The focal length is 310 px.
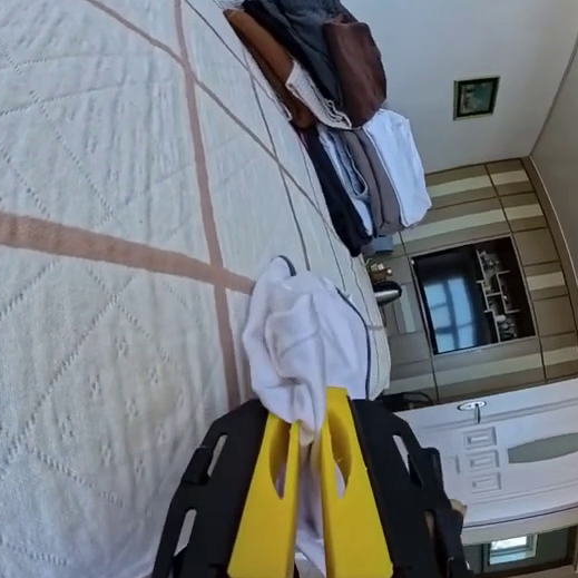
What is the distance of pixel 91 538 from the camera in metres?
0.073

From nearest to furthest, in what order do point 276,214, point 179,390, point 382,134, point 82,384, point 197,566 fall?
point 197,566 → point 82,384 → point 179,390 → point 276,214 → point 382,134

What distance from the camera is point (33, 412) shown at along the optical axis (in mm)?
71

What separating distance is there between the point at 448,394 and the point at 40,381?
12.583 feet

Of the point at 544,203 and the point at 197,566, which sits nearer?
the point at 197,566

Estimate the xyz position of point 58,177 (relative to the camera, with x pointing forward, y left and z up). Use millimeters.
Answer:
(105, 88, 51)

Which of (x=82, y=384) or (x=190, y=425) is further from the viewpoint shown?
(x=190, y=425)

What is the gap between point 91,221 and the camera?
0.116 meters

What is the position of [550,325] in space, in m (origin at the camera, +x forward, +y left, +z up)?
(2.850, -2.970, -0.168)

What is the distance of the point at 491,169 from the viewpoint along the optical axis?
343.4 cm

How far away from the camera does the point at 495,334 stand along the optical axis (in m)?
3.158

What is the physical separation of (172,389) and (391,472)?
0.328ft

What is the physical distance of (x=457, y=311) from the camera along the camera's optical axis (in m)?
3.391

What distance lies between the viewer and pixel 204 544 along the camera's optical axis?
0.053m

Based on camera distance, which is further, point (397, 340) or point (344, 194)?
point (397, 340)

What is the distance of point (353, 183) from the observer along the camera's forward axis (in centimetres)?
69.0

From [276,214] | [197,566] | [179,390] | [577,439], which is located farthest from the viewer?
[577,439]

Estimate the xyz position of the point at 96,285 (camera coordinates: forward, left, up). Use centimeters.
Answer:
(11.0, 7.3, 0.6)

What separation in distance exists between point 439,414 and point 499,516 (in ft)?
3.040

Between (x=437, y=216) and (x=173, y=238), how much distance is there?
13.273 feet

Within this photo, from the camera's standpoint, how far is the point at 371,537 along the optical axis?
5.4cm

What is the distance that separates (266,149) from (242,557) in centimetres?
41.0
